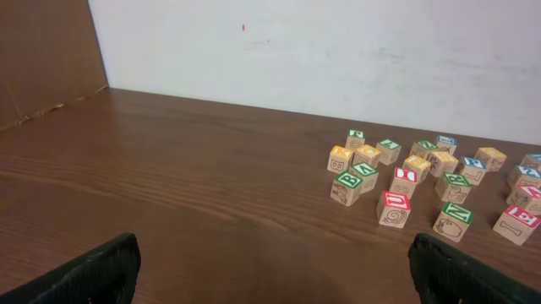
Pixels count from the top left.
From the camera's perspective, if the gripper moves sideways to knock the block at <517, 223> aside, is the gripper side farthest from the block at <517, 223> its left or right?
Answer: Left
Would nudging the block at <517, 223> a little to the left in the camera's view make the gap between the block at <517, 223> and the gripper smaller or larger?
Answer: Smaller
